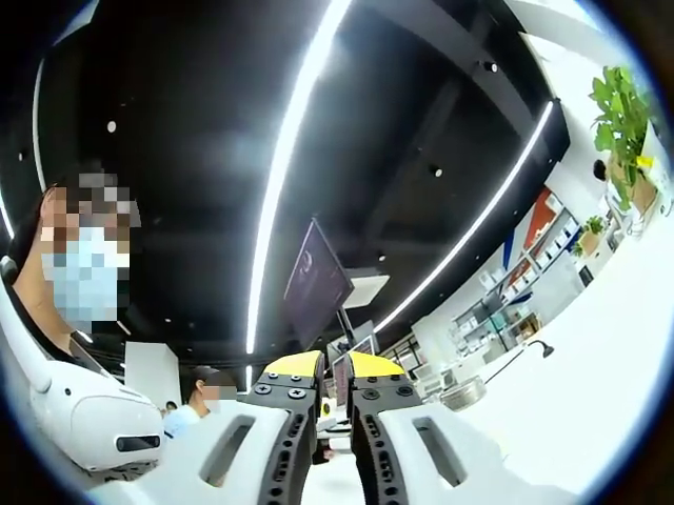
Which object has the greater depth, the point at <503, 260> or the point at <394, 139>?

The point at <503, 260>

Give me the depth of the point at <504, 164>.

2.61 m

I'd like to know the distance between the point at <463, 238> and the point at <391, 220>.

1.53 m

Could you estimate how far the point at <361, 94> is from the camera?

1.64 m

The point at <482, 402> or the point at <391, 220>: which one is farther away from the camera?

The point at <391, 220>

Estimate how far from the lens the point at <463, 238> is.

3.32 m

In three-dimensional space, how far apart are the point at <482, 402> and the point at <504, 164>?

3.74 m

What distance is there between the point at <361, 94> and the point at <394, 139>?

0.61 m

